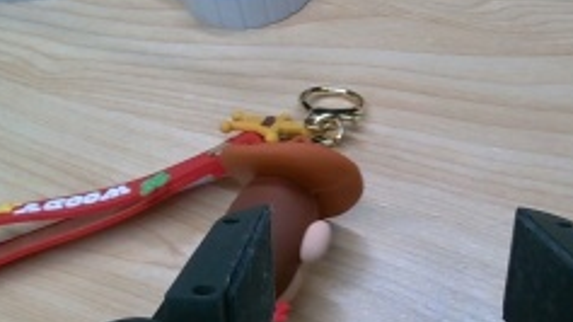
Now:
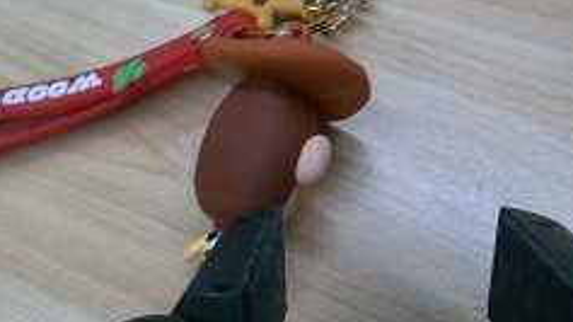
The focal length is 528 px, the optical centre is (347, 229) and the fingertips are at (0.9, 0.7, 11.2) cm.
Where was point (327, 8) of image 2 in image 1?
[324, 127]
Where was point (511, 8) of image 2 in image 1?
[479, 123]
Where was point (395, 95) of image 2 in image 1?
[384, 194]
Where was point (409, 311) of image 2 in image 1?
out of view
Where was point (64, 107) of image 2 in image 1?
[96, 211]
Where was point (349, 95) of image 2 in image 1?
[346, 187]
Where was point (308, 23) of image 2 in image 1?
[308, 137]
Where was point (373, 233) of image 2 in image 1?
[374, 313]
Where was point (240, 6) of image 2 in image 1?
[251, 127]
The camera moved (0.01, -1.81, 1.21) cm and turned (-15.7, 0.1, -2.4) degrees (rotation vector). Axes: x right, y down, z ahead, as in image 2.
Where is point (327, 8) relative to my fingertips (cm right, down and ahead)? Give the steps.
Same point in image 1: (324, 127)
Lens distortion: small
Without the rotation = (324, 127) rotated by (15.7, -0.1, 2.4) degrees = (329, -37)
Shift in y = -37 - 8 = -45 px
Pixels from centre = -37 - 229 = -266 px
Depth = (focal length · move down - pixels from centre · move ahead) / shift = (528 · (-1.81) - (-266) · 1.21) / (-45) = (-955.68 - (-321.86)) / (-45) = -633.82 / (-45) = 14.1 cm
Right of the camera = (x - centre x) · depth / focal length = (327 - 347) · 14.1 / 528 = -0.5 cm
Down from the camera = (y - centre y) · depth / focal length = (8 - 229) · 14.1 / 528 = -5.9 cm
Offset = (right, down, depth) - fingertips = (-0.5, -5.9, 14.1) - (0.9, 0.7, 11.2) = (-1.4, -6.6, 2.9) cm
Would closing now pinch that exact spot? no
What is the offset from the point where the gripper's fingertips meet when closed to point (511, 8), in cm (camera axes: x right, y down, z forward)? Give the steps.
Same point in image 1: (479, 123)
Lens distortion: small
Without the rotation = (479, 123) rotated by (15.7, -0.1, 2.4) degrees = (499, -34)
Shift in y = -34 - 8 = -42 px
Pixels from centre = -34 - 229 = -263 px
Depth = (focal length · move down - pixels from centre · move ahead) / shift = (528 · (-1.81) - (-263) · 1.21) / (-42) = (-955.68 - (-318.23)) / (-42) = -637.45 / (-42) = 15.2 cm
Right of the camera = (x - centre x) · depth / focal length = (511 - 347) · 15.2 / 528 = 4.7 cm
Down from the camera = (y - centre y) · depth / focal length = (8 - 229) · 15.2 / 528 = -6.4 cm
Offset = (right, down, depth) - fingertips = (4.7, -6.4, 15.2) - (0.9, 0.7, 11.2) = (3.8, -7.1, 4.0) cm
Would closing now pinch that exact spot? no
